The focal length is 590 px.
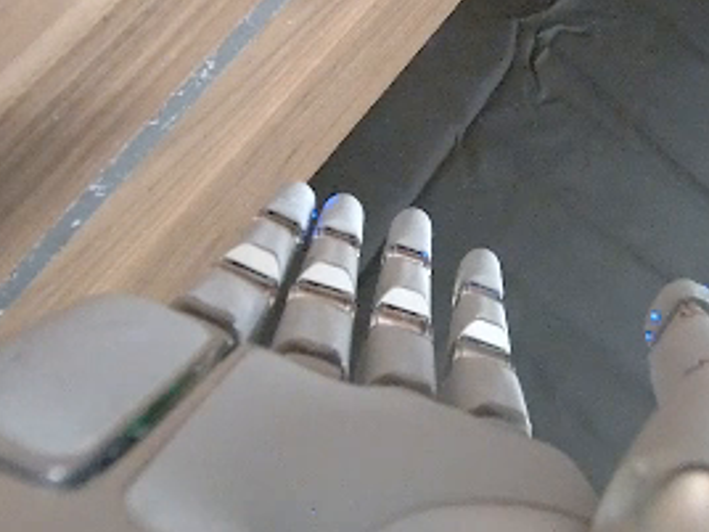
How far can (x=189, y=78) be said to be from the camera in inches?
10.63

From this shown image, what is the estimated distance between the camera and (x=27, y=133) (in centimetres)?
21.6

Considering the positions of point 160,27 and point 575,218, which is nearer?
point 160,27

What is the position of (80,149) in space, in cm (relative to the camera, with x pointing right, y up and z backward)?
(-10.1, 4.1, -24.5)

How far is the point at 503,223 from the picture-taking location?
0.526m

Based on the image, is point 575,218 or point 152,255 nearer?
point 152,255

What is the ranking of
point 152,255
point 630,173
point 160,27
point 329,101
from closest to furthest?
point 160,27
point 152,255
point 329,101
point 630,173

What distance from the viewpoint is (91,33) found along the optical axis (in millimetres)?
206

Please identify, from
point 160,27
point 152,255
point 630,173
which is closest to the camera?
point 160,27

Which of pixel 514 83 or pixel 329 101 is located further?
pixel 514 83

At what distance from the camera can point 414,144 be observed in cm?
53.9

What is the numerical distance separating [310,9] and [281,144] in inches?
4.48

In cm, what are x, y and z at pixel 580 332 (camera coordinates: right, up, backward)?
(21.0, -5.6, -51.4)

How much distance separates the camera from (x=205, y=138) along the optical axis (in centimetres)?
32.2

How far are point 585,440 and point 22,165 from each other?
1.525 feet

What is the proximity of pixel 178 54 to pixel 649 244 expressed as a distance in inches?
17.31

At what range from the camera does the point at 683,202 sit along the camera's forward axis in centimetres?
51.5

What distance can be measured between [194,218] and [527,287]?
29.3 cm

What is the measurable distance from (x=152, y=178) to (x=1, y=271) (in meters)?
0.074

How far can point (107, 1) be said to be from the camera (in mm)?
201

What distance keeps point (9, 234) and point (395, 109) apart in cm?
36.3

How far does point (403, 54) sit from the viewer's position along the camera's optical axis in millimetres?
516

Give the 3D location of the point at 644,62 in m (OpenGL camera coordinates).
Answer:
(0.283, 0.184, -0.530)
